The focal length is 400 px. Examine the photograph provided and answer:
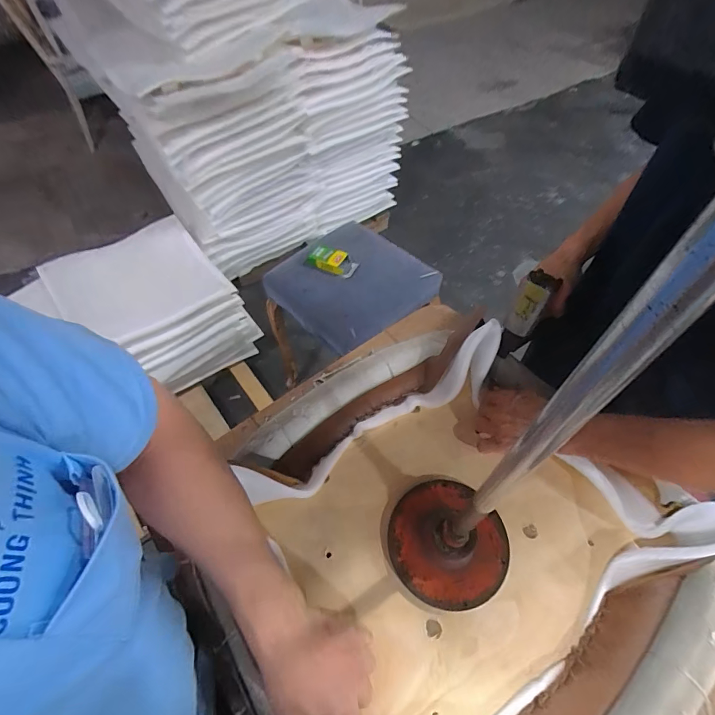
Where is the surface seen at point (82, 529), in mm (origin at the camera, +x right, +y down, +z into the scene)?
(-155, 97, 225)

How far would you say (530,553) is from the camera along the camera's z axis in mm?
491

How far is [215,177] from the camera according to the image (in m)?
1.651

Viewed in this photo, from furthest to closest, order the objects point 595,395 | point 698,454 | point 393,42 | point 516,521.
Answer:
point 393,42 > point 516,521 > point 698,454 > point 595,395

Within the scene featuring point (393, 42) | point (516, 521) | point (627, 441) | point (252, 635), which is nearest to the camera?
point (252, 635)

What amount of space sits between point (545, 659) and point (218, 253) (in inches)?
75.53

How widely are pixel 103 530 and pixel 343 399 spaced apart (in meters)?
0.403

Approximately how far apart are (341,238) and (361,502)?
102.4 centimetres

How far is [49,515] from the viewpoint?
20.5 centimetres

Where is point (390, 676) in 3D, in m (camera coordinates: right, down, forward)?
(0.036, 0.348, 0.434)

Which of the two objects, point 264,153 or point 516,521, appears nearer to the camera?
point 516,521

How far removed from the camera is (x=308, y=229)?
6.829 ft

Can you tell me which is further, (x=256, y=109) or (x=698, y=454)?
(x=256, y=109)

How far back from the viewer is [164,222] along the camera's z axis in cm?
181.2

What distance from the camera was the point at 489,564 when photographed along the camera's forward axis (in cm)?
47.6

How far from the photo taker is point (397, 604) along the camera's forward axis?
46.7 centimetres

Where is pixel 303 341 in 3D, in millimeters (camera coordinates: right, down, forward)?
(-290, -85, 2149)

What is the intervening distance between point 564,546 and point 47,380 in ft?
1.846

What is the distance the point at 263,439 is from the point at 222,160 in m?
1.444

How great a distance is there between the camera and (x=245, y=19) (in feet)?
4.864

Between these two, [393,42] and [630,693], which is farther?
[393,42]

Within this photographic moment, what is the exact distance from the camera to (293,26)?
58.36 inches

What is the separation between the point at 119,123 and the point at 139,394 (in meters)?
2.607
